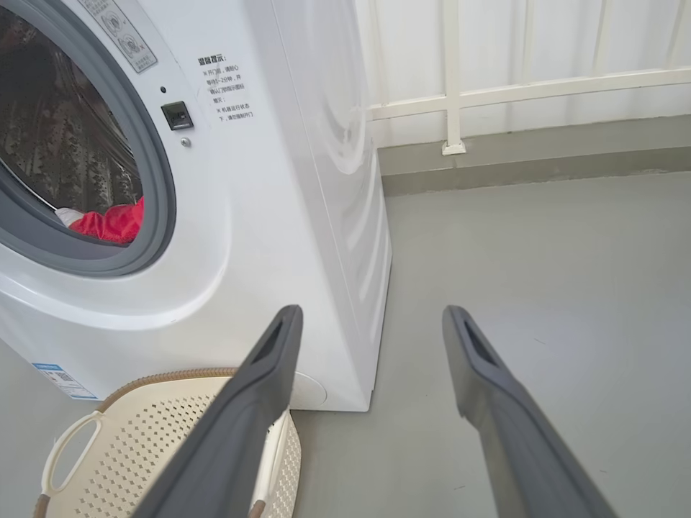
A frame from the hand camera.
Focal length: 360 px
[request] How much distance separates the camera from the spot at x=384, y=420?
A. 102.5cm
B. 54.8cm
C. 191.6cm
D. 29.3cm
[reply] B
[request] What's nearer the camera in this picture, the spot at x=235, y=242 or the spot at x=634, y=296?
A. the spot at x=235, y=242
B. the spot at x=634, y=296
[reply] A
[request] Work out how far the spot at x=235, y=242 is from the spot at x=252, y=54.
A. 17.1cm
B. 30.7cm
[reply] A
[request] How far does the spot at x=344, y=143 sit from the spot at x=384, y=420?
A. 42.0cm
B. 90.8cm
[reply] A
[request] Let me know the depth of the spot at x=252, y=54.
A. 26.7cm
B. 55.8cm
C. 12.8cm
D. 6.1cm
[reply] A
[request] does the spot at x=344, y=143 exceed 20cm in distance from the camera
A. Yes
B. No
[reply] A
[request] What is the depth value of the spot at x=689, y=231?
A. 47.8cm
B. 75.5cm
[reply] B
